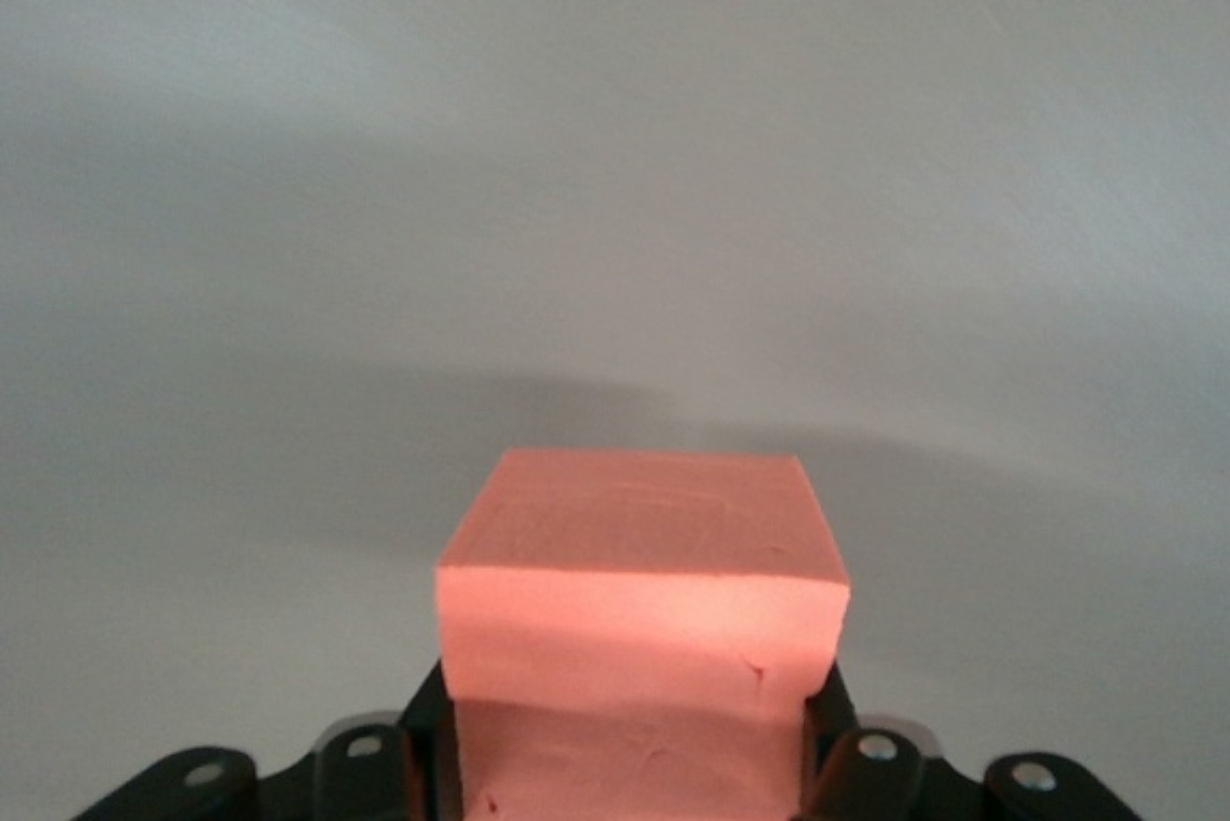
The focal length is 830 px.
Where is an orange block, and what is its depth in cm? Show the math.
Position in the image: (639, 603)
Opposite edges: (444, 670), (826, 670)
Apparent span = 826 - 444 = 382 px
Real span: about 5.9 cm
Depth = focal length * real span / apparent span = 830 * 5.9 / 382 = 12.8 cm
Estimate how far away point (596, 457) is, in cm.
17.1
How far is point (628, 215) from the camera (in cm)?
23.7
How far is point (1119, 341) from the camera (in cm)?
24.1
